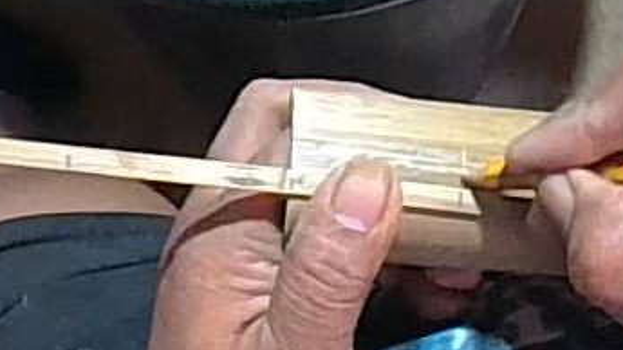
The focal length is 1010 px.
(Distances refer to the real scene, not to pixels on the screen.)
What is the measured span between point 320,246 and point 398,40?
468 mm

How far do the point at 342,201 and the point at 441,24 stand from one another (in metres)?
0.47

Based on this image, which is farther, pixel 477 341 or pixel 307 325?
pixel 477 341

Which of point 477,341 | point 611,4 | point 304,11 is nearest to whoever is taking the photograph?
point 477,341

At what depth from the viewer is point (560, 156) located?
0.778ft

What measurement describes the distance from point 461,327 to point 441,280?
1.5 centimetres

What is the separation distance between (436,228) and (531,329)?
4.5 centimetres

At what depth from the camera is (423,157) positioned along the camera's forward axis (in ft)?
0.89

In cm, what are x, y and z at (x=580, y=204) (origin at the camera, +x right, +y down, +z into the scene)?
(6.2, 0.7, 23.1)

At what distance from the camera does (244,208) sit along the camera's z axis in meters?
0.28

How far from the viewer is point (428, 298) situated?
0.31m

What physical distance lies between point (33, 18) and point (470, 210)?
2.827 ft

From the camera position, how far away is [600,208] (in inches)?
8.91

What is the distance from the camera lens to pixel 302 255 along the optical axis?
10.29 inches

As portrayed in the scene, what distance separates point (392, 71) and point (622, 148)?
0.50 meters

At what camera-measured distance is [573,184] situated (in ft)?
0.77

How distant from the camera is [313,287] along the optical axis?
0.26 meters

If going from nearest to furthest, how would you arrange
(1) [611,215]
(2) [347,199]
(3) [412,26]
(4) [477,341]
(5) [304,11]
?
(1) [611,215]
(2) [347,199]
(4) [477,341]
(5) [304,11]
(3) [412,26]

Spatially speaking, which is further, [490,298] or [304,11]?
[304,11]

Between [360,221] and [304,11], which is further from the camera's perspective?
[304,11]

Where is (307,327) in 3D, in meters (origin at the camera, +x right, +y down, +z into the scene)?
(-0.001, 0.039, 0.261)

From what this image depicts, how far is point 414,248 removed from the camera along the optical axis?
27.8cm

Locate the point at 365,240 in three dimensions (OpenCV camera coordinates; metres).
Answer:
(0.014, 0.017, 0.261)
